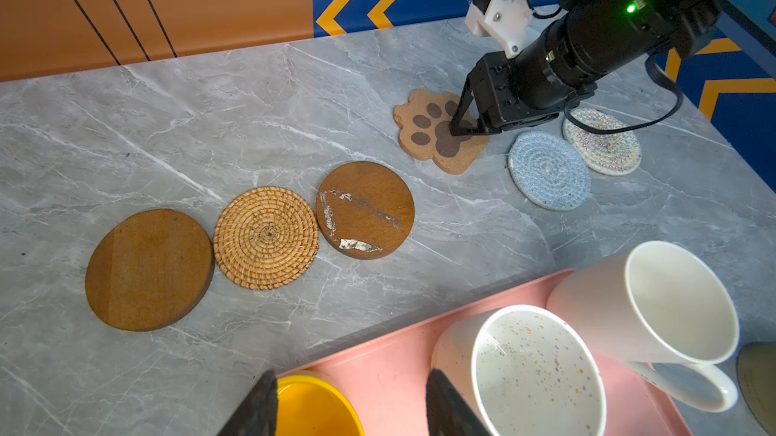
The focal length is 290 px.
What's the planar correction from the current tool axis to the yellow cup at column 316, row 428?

Needs 28 millimetres to the left and 160 millimetres down to point at the yellow cup at column 316, row 428.

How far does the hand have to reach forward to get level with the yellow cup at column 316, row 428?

About 80 millimetres along the axis.

